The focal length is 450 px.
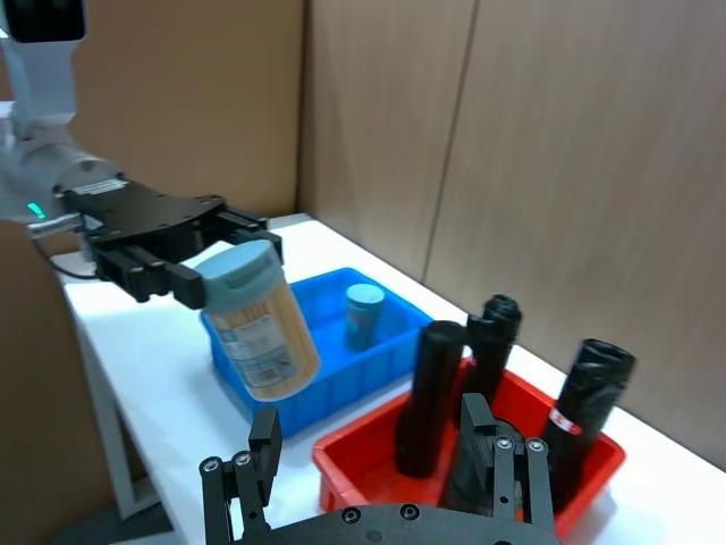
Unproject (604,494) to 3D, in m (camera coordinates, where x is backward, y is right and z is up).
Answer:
(-0.449, 0.247, -0.225)

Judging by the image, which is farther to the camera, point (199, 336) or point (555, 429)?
point (199, 336)

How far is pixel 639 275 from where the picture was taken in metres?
0.51

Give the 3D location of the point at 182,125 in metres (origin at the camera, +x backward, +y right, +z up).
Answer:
(-0.779, -0.314, 0.259)

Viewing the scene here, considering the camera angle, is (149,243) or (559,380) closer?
(149,243)

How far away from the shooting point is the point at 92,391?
84.8cm

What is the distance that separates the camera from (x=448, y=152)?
2.231 feet

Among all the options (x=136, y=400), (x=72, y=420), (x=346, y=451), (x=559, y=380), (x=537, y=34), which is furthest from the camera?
(x=72, y=420)

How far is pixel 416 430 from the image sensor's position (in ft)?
1.34

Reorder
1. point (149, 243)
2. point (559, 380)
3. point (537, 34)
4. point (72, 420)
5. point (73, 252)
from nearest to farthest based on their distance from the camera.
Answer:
1. point (149, 243)
2. point (537, 34)
3. point (559, 380)
4. point (73, 252)
5. point (72, 420)

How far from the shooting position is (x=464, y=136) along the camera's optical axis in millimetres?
653

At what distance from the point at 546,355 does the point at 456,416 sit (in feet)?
0.69

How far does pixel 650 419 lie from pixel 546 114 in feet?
1.30

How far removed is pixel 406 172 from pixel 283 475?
1.678 ft

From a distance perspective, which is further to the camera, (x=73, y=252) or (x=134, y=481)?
(x=134, y=481)

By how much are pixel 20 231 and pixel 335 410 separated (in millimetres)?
559

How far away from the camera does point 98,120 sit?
0.69 metres

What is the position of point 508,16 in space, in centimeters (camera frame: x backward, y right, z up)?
(-55.9, 18.6, 32.4)

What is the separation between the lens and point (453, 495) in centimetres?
29.8

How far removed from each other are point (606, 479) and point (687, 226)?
0.28 metres

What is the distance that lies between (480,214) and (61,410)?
33.01 inches

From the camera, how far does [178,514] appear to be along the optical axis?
38.0 centimetres

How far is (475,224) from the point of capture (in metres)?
0.67
